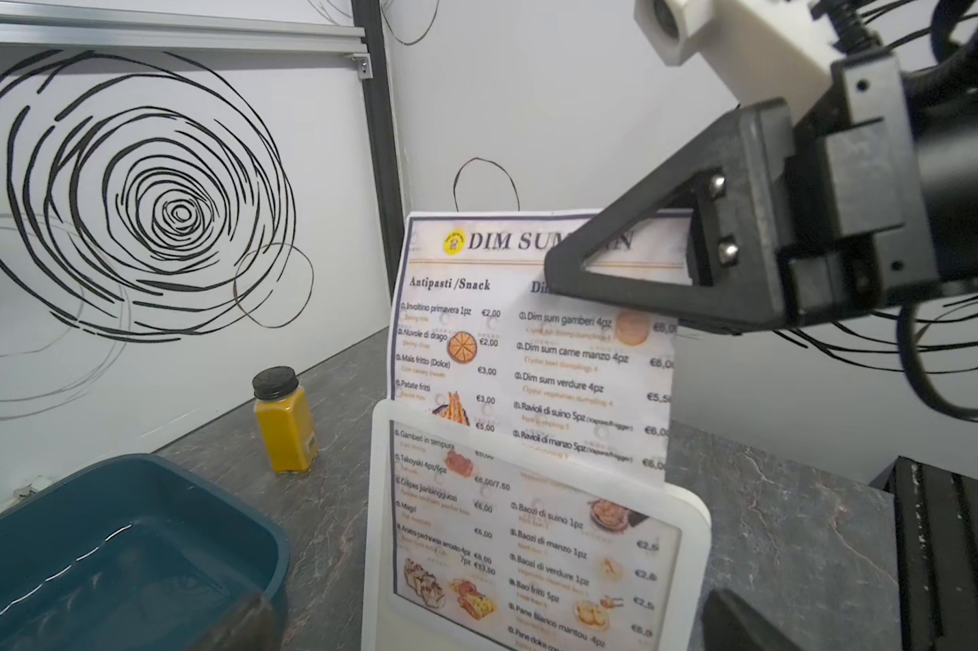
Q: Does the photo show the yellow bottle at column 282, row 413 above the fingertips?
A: yes
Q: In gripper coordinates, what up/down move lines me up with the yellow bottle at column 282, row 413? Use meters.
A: down: 0.188
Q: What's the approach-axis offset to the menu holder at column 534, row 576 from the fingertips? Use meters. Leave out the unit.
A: 0.080
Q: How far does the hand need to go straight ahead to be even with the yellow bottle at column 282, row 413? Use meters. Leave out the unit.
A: 0.327
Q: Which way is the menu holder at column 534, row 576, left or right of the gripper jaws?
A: right
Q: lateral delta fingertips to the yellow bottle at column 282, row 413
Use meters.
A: left: 0.209
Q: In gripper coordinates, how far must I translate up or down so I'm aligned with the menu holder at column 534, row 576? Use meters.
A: down: 0.098
